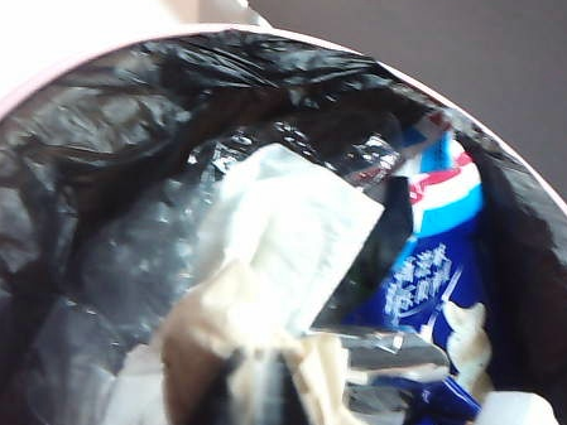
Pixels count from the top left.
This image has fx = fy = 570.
The gap between the jaw tips and the blue wrapper seen at (433, 270) is about 14.3 cm.
The gap between the jaw tips and the liner seen at (62, 208) is about 11.2 cm.
